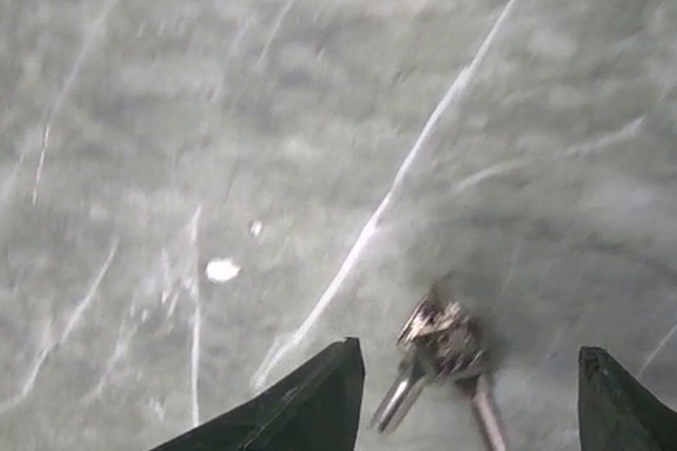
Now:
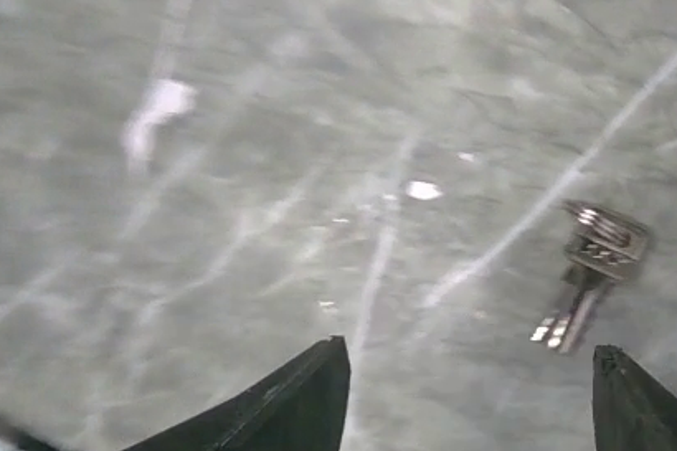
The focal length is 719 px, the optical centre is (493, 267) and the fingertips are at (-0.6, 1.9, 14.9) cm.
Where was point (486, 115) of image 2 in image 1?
[266, 181]
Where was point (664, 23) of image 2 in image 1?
[429, 55]
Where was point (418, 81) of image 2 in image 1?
[185, 156]
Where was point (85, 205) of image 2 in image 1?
out of view
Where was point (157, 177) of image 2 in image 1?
out of view
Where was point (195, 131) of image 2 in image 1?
out of view
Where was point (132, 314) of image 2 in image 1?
out of view
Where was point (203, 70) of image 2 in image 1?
out of view
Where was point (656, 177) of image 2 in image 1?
[458, 218]
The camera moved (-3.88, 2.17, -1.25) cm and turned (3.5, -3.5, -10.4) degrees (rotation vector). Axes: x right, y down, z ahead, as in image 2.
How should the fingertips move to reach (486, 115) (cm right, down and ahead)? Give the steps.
Same point in image 1: (266, 181)
Lens distortion: small
Corrected for the turn = (266, 181) rotated by (-3.5, 3.5, 10.4) degrees = (329, 191)
Shift in x = 329 − 486 = -157 px
Pixels from centre = 329 − 493 = -164 px
Depth = (focal length × move right − pixels from centre × move ahead) / shift = (719 × (-3.88) − (-164) × (-1.25)) / (-157) = (-2789.72 − 205) / (-157) = -2994.72 / (-157) = 19.1 cm
Right of the camera = (x − centre x) × depth / focal length = (486 − 493) × 19.1 / 719 = -0.2 cm
Down from the camera = (y − centre y) × depth / focal length = (115 − 267) × 19.1 / 719 = -4.0 cm
Offset = (right, down, depth) − fingertips = (-0.2, -4.0, 19.1) − (-0.6, 1.9, 14.9) = (0.4, -5.9, 4.2) cm
Would closing now pinch that exact spot? no
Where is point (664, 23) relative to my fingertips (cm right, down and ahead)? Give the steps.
Same point in image 1: (429, 55)
Lens distortion: small
Corrected for the turn = (429, 55) rotated by (-3.5, 3.5, 10.4) degrees = (508, 98)
Shift in x = 508 − 664 = -156 px
Pixels from centre = 508 − 493 = 15 px
Depth = (focal length × move right − pixels from centre × move ahead) / shift = (719 × (-3.88) − 15 × (-1.25)) / (-156) = (-2789.72 − (-18.75)) / (-156) = -2770.97 / (-156) = 17.8 cm
Right of the camera = (x − centre x) × depth / focal length = (664 − 493) × 17.8 / 719 = 4.2 cm
Down from the camera = (y − centre y) × depth / focal length = (23 − 267) × 17.8 / 719 = -6.0 cm
Offset = (right, down, depth) − fingertips = (4.2, -6.0, 17.8) − (-0.6, 1.9, 14.9) = (4.8, -7.9, 2.9) cm
Would closing now pinch that exact spot? no
